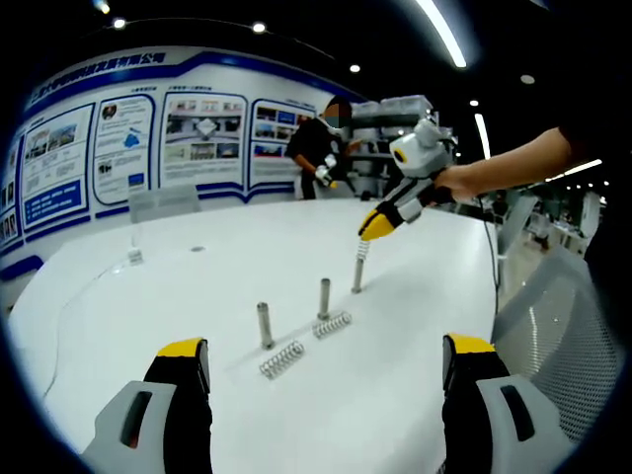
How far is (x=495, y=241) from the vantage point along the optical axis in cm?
69.4

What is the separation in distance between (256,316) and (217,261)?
217mm

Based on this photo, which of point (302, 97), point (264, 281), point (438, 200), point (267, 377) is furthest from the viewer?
point (302, 97)

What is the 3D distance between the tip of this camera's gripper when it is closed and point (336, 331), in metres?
0.142

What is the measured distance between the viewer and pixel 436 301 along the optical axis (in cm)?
30.6

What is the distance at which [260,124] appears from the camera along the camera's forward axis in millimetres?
2100

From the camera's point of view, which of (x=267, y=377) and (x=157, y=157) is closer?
(x=267, y=377)

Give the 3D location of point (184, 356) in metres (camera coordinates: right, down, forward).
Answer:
(-0.063, 0.052, 0.069)

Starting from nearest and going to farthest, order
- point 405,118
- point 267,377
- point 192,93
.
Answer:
point 267,377 → point 192,93 → point 405,118

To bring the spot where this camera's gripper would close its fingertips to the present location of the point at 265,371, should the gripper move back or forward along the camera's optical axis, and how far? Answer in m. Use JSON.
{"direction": "forward", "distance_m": 0.053}

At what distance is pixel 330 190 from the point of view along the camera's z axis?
158.5 centimetres

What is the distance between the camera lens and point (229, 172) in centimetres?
205.4

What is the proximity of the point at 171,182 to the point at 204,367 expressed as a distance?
221.5cm

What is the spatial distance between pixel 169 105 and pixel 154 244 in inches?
74.11

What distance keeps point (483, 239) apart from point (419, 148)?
0.751m

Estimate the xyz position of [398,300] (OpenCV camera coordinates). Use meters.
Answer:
(0.124, 0.095, 0.313)

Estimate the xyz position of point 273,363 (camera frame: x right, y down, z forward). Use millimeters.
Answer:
(-49, 122, 180)

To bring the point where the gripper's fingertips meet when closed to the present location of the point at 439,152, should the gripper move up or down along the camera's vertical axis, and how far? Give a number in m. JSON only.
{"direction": "up", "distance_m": 0.184}

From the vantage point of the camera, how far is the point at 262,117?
2.077 metres

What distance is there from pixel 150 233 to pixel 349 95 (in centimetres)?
346.8

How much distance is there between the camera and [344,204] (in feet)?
4.293

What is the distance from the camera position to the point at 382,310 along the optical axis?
29.0 cm

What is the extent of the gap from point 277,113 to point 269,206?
1775 mm

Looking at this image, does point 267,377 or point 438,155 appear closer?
point 267,377

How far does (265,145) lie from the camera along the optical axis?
2.238 m

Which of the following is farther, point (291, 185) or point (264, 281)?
point (291, 185)

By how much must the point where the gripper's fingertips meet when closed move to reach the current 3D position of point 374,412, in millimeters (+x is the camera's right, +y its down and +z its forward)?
(43, 93, 20)
